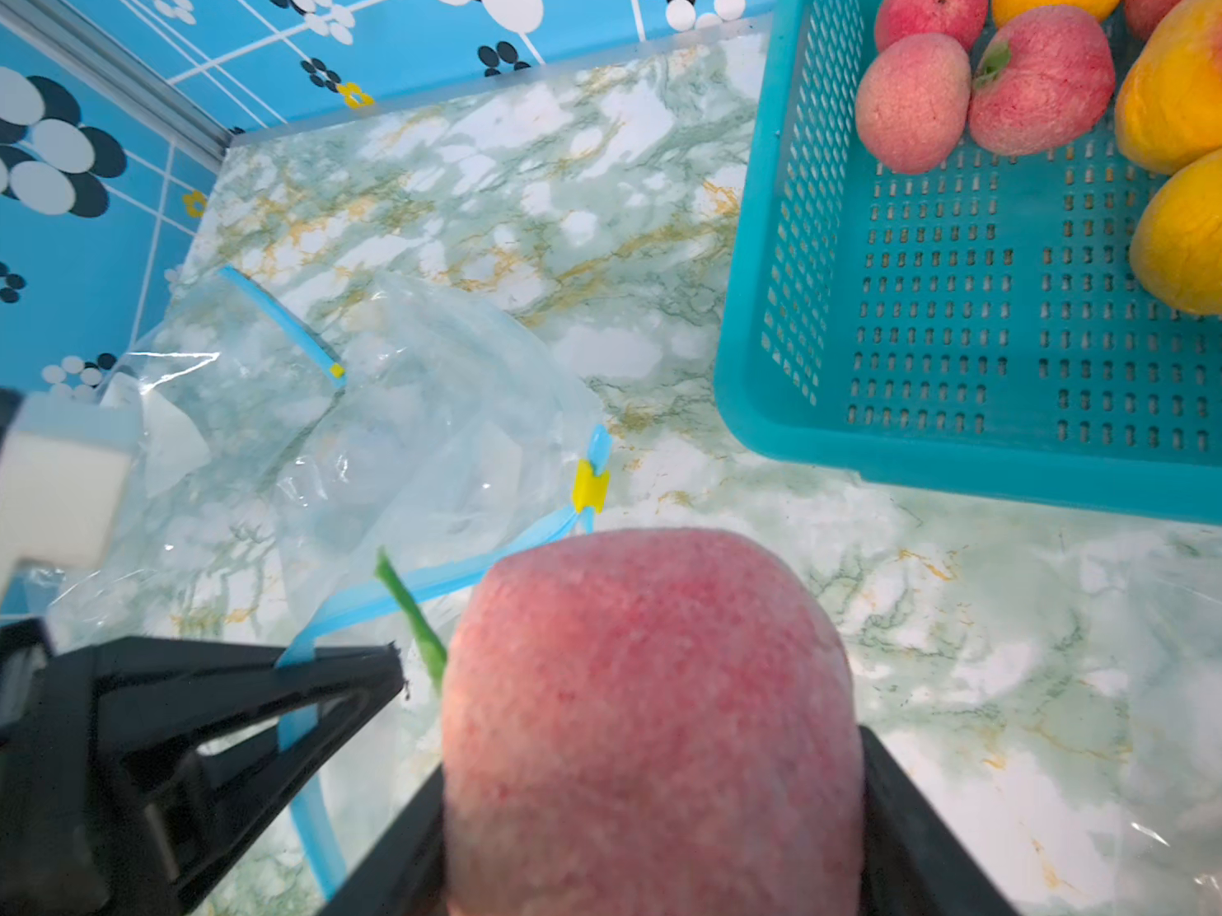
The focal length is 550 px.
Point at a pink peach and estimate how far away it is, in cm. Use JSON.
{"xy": [650, 715], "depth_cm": 6.5}
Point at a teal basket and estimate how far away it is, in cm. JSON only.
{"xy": [934, 476], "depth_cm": 19.5}
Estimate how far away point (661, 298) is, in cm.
38.2
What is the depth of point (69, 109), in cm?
55.7
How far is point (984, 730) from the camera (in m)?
0.26
